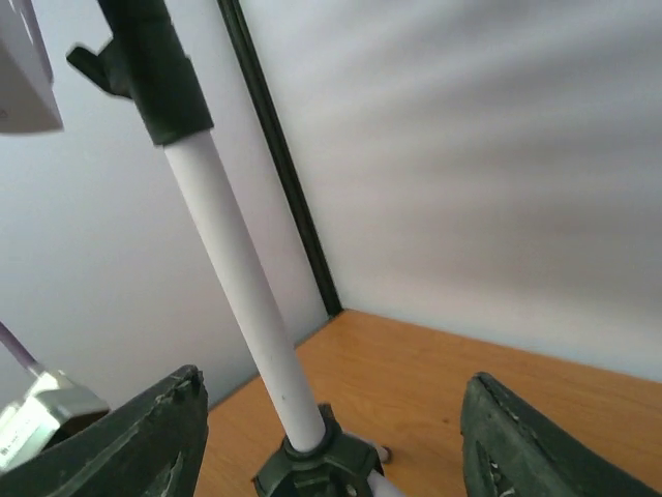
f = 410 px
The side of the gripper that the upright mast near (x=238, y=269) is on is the left.
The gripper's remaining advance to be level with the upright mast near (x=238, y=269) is 3 in.
